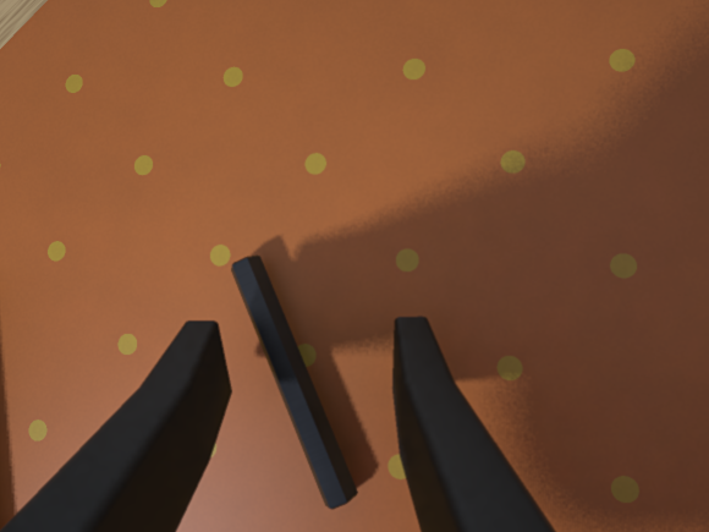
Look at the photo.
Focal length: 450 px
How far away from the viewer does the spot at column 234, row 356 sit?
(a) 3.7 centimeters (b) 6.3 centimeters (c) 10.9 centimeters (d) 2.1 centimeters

(c)

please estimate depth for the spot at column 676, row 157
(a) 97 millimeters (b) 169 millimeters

(a)

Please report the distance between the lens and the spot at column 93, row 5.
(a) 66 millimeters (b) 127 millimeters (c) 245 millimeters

(b)

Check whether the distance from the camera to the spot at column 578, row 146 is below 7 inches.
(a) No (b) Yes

(b)

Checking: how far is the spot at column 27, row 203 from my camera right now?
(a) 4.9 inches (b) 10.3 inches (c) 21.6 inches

(a)

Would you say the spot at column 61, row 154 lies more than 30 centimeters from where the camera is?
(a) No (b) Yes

(a)

